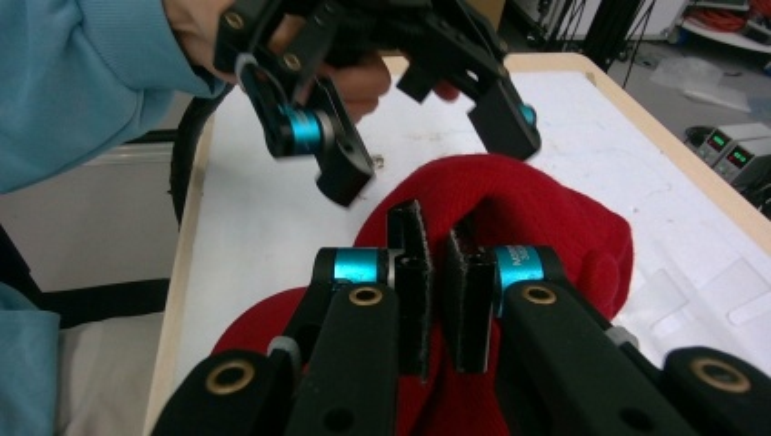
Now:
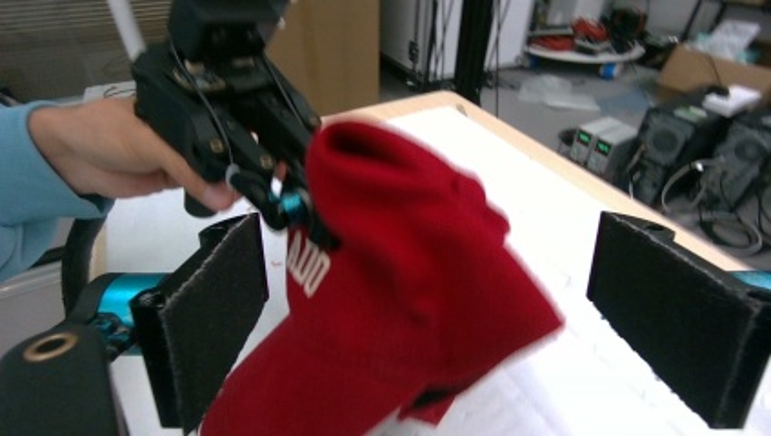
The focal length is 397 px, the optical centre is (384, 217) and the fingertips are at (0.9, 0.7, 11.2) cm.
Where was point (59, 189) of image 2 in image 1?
[177, 59]
